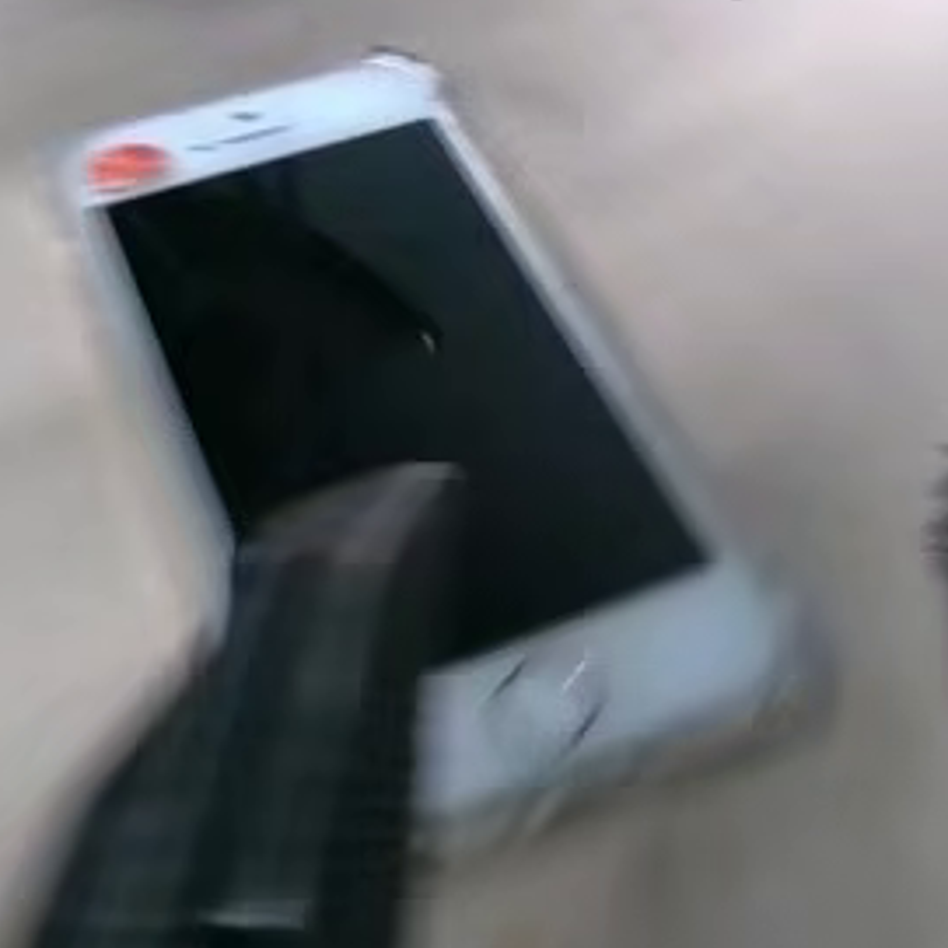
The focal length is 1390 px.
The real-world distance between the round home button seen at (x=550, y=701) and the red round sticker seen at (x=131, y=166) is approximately 103 millimeters.
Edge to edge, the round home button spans 14 millimeters.
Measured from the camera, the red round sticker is 197 millimeters away.
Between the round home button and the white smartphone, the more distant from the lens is the white smartphone.
